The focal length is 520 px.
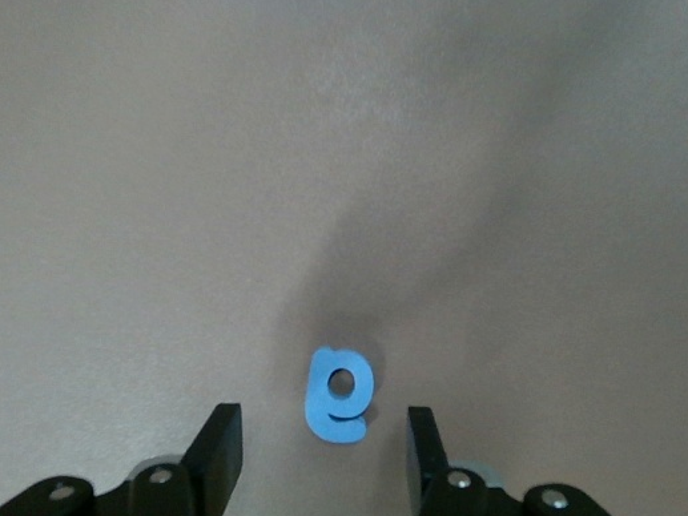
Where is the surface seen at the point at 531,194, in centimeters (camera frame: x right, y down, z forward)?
(6.9, -2.3, 18.8)

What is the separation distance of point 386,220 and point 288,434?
8.8 centimetres

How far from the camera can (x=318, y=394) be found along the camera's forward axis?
0.185m

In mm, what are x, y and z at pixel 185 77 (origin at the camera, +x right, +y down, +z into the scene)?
(-59, -67, 192)

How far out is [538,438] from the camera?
0.189m

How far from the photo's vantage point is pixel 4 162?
7.69 inches

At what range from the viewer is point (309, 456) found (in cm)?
19.2

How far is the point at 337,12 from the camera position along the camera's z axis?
18.9 cm

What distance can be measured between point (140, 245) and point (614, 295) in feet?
0.579

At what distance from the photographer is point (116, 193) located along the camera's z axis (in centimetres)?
19.4

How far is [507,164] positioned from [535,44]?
45 mm

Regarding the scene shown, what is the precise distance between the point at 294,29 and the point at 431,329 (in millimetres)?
122

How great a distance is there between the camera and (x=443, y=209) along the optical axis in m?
0.189

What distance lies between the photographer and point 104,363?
0.195m

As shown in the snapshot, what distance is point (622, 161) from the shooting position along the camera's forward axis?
0.186m

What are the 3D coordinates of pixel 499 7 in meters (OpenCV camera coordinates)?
(0.057, -0.093, 0.187)

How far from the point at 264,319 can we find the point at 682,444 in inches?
6.35

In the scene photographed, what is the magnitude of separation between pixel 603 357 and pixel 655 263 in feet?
0.129
